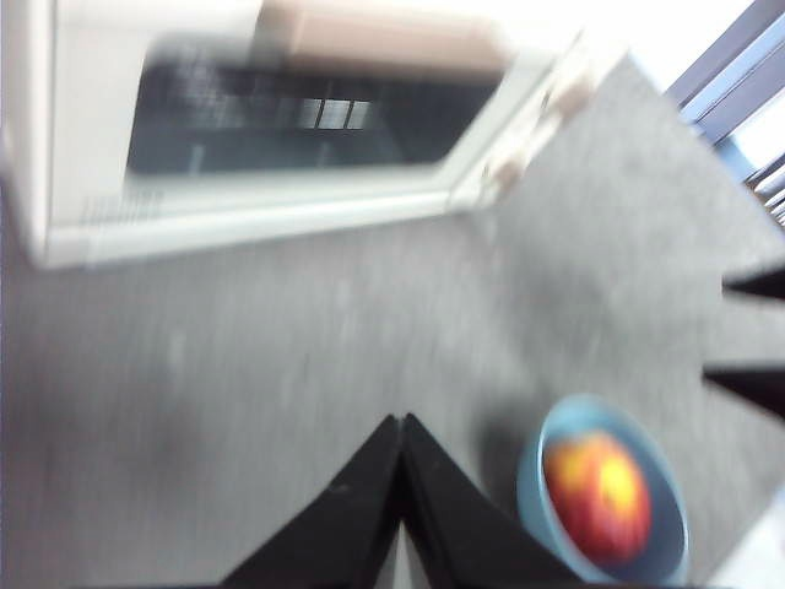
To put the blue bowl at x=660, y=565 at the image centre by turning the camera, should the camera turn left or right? right
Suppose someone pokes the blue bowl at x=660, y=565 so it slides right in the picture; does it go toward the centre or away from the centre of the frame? away from the centre
